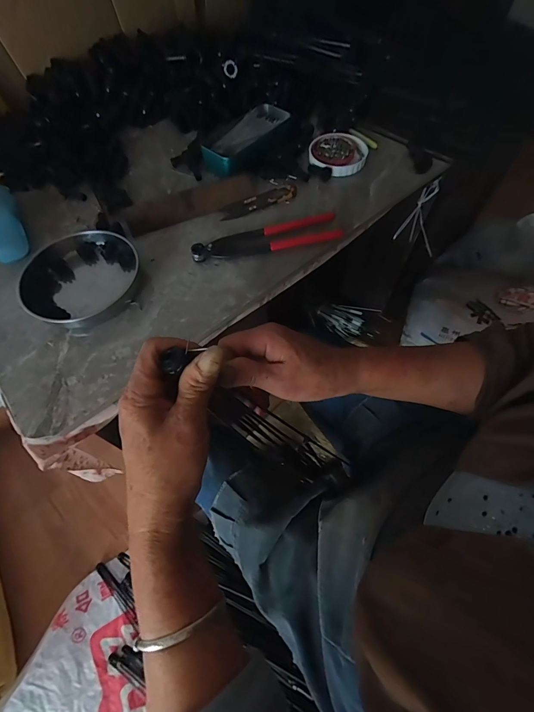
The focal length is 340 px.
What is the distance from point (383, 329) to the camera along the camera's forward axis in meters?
1.306

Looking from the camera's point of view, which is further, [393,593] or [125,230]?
[125,230]

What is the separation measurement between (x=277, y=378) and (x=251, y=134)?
0.446 m

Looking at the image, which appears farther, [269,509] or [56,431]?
[269,509]

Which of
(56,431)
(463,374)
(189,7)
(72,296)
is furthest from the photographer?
(189,7)

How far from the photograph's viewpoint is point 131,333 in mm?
391

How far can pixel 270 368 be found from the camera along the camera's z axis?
273 mm

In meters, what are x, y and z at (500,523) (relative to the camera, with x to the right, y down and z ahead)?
(0.137, 0.098, 0.199)

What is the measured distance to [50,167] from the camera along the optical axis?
0.534 metres

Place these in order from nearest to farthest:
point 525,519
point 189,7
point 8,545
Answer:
point 525,519, point 189,7, point 8,545

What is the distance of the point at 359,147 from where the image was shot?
53.8 cm

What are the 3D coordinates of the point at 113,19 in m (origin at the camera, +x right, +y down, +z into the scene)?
(-0.276, -0.608, 0.612)

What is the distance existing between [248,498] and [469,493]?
306 millimetres

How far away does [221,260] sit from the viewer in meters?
0.440

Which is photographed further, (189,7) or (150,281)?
(189,7)

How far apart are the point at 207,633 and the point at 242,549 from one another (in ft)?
0.858

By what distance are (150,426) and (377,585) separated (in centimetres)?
18.5

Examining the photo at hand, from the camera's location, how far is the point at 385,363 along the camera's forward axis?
0.293 m

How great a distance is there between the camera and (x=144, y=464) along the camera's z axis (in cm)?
21.2

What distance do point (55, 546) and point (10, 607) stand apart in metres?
0.152

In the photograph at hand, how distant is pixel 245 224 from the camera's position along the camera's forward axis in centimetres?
47.3

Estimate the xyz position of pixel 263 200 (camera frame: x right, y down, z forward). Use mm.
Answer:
(-5, -222, 484)

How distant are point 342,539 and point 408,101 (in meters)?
0.704
